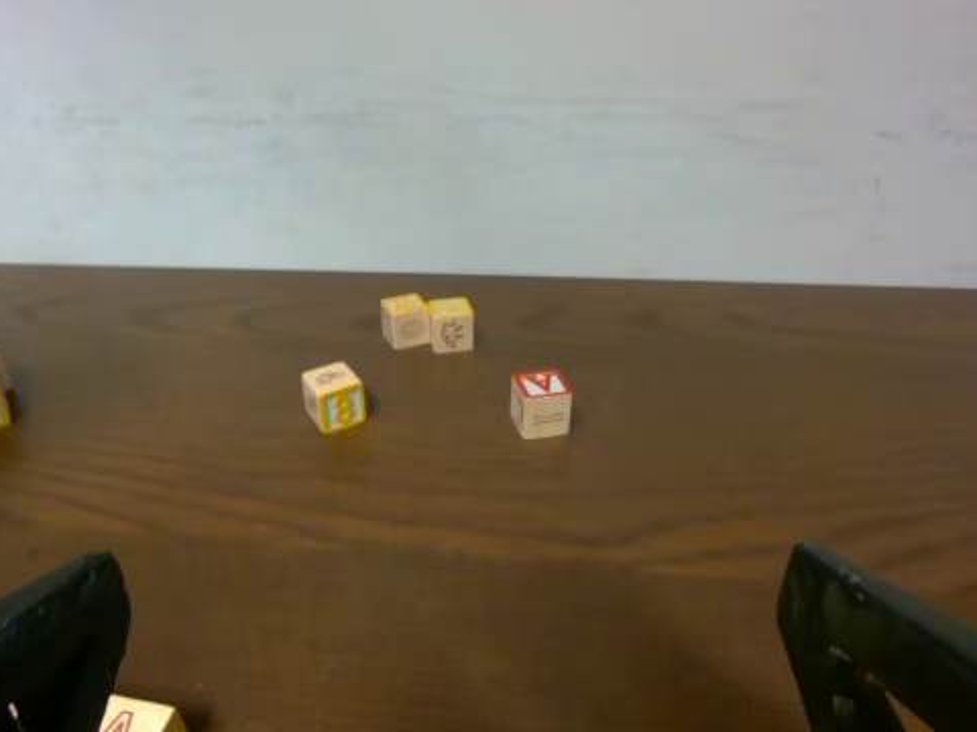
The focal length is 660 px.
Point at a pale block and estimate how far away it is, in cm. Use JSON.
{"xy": [330, 383], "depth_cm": 39.8}
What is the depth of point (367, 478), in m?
0.371
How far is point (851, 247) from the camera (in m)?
0.546
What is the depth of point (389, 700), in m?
0.257
